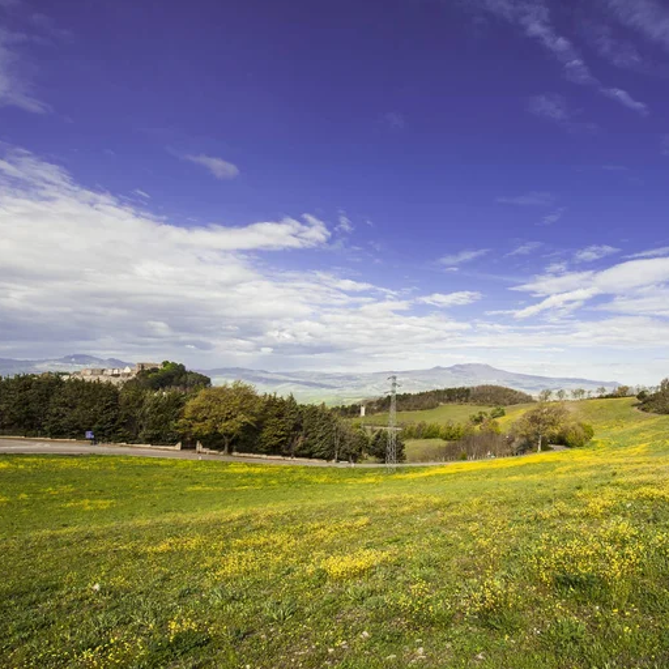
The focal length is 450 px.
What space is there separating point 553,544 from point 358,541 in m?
7.30

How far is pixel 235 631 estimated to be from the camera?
9.55m

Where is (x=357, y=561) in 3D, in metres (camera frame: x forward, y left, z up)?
(13.54, -0.68, -6.96)

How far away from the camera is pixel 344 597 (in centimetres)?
1082

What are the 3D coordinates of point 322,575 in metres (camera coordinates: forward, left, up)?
(12.76, 0.37, -6.99)

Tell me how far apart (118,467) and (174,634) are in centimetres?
6301

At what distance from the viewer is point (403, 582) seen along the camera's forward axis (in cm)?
1140

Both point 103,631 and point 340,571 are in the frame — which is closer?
point 103,631

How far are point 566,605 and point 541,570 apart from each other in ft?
5.81

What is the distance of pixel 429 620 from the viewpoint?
9.02 m

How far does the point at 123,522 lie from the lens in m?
29.2

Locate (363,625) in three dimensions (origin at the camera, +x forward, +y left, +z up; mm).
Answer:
(9303, -609, -6147)

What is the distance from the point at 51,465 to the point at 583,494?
2590 inches

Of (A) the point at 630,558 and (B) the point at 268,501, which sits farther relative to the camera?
(B) the point at 268,501

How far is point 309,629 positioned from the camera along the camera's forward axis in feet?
30.7

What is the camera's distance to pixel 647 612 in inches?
314

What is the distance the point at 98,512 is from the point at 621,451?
5860cm

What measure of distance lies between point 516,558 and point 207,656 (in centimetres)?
804

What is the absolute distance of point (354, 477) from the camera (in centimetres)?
6988

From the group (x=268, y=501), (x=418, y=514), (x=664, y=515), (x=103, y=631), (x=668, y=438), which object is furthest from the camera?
(x=668, y=438)

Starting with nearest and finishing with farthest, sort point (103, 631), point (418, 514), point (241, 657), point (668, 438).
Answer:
point (241, 657), point (103, 631), point (418, 514), point (668, 438)

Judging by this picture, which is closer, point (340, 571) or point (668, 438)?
point (340, 571)

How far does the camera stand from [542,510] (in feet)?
61.1
